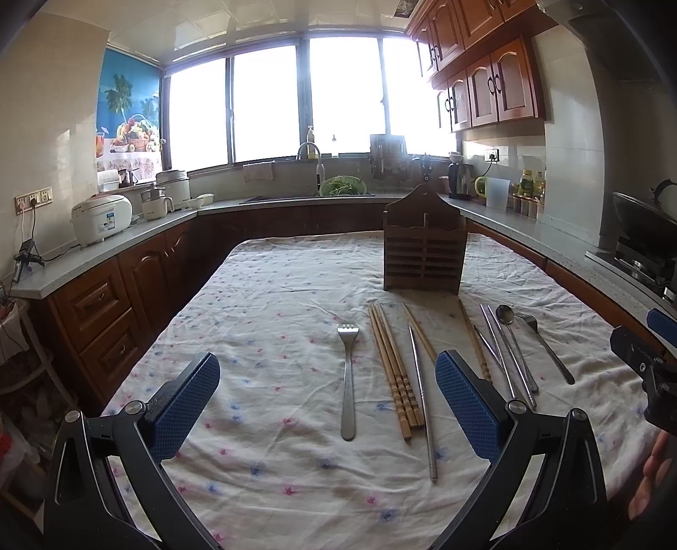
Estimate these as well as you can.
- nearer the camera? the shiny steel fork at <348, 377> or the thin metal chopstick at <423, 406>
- The thin metal chopstick.
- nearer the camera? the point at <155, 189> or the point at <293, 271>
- The point at <293, 271>.
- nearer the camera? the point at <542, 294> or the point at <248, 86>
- The point at <542, 294>.
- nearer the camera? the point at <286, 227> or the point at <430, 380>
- The point at <430, 380>.
